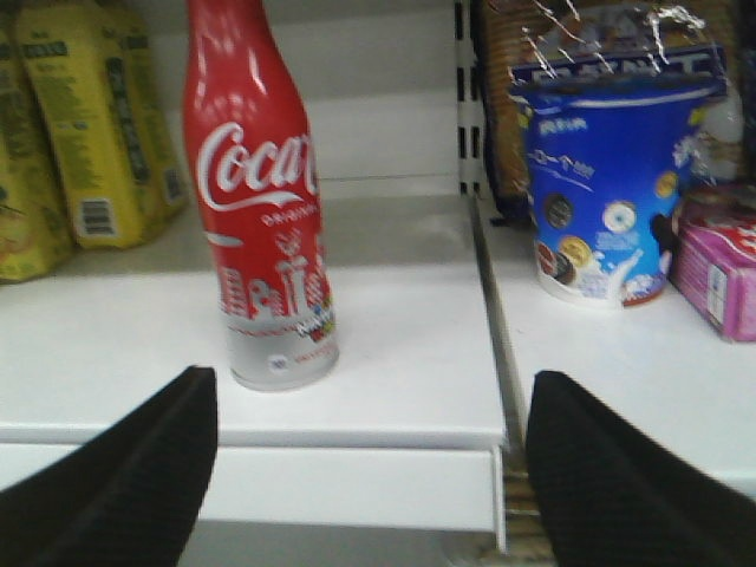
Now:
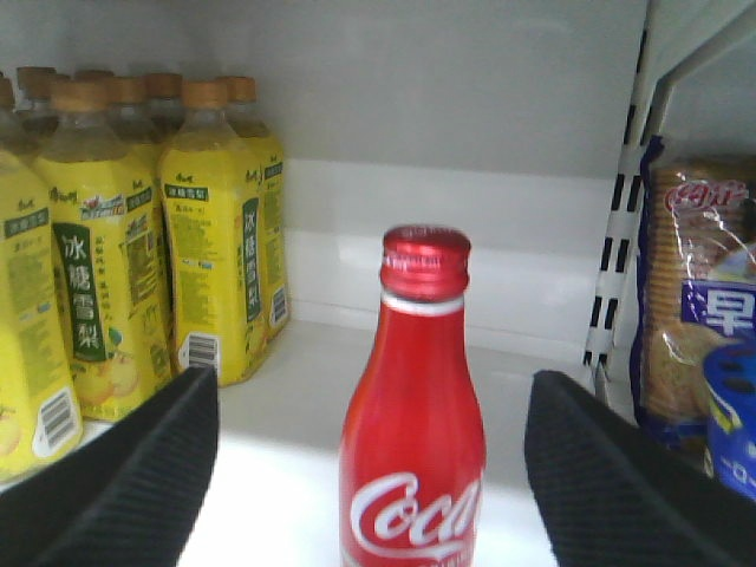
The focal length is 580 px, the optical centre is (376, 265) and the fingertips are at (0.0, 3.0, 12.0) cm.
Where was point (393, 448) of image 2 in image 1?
[216, 103]
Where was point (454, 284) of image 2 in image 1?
out of view
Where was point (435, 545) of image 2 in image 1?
[272, 191]
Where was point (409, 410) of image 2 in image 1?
[223, 72]
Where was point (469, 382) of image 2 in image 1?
[277, 54]
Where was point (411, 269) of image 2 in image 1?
out of view
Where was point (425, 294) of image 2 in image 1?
out of view
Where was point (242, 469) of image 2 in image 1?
[143, 289]
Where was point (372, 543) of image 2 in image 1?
[220, 202]
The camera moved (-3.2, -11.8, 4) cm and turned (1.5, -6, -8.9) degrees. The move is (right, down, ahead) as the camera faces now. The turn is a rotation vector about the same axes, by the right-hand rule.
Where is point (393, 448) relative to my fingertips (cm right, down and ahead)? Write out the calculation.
In image 1: (216, 103)
Lens distortion: small
Without the rotation = (216, 103) rotated by (-1.5, 6, 8.9) degrees = (305, 105)
Disparity in y = 105 − 448 = -343 px
Pixels from centre = 105 − 265 = -160 px
Depth = (focal length × move down − pixels from centre × move ahead) ÷ disparity = (580 × (-11.8) − (-160) × 4) ÷ (-343) = (-6844 − (-640)) ÷ (-343) = -6204 ÷ (-343) = 18.1 cm
Right of the camera = (x − centre x) × depth ÷ focal length = (393 − 376) × 18.1 ÷ 580 = 0.5 cm
Down from the camera = (y − centre y) × depth ÷ focal length = (448 − 265) × 18.1 ÷ 580 = 5.7 cm
Offset = (right, down, depth) − fingertips = (0.5, 5.7, 18.1) − (0.0, 3.0, 12.0) = (0.5, 2.7, 6.1) cm
Between the fingers? no
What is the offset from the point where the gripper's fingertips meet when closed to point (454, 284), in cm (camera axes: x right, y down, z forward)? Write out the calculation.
In image 1: out of view, so can't triangulate
Depth ≈ 17.6 cm
Right of the camera = (x − centre x) × depth ÷ focal length = (454 − 376) × 17.6 ÷ 580 = 2.4 cm
Down from the camera = (y − centre y) × depth ÷ focal length = (284 − 265) × 17.6 ÷ 580 = 0.6 cm
Offset = (right, down, depth) − fingertips = (2.4, 0.6, 17.6) − (0.0, 3.0, 12.0) = (2.4, -2.4, 5.6) cm
Between the fingers? no
